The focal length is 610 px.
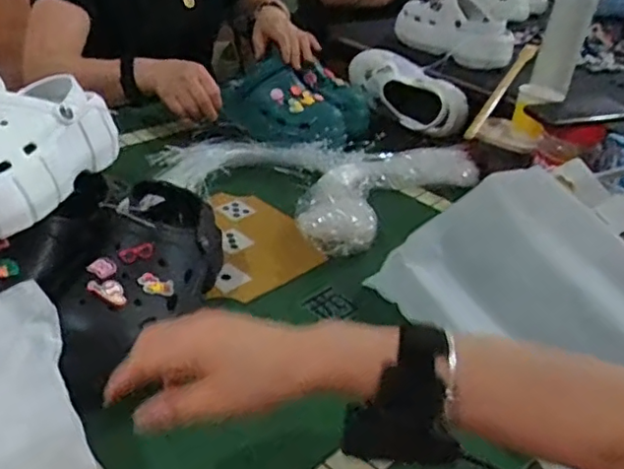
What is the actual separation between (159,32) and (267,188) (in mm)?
438

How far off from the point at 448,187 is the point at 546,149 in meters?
0.182

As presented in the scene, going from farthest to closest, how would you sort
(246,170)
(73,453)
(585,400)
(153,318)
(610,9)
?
(610,9), (246,170), (153,318), (73,453), (585,400)

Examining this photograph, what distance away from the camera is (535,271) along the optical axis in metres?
0.760

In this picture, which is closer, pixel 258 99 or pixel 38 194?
pixel 38 194

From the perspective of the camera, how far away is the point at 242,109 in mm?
1099

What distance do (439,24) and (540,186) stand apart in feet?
2.438

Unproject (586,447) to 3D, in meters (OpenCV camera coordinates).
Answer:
(0.147, 0.114, 0.334)

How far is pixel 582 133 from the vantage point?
101.4 cm

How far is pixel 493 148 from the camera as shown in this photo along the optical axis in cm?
117.9

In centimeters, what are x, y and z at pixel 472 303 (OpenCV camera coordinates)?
(18.9, 8.2, 73.0)

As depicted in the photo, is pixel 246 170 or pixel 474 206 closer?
pixel 474 206

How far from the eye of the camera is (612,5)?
2509 millimetres

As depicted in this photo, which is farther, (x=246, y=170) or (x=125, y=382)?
(x=246, y=170)

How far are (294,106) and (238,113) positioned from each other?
106mm

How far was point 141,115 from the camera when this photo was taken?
1043 millimetres

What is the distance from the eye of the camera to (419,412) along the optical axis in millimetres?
376

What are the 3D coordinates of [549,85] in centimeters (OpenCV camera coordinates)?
(47.2, -29.7, 123.5)

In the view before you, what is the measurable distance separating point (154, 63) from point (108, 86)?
0.114m

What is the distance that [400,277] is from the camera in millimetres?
726

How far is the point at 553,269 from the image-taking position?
29.63 inches

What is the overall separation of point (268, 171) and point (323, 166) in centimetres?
9.5

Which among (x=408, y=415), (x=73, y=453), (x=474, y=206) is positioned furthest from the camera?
(x=474, y=206)
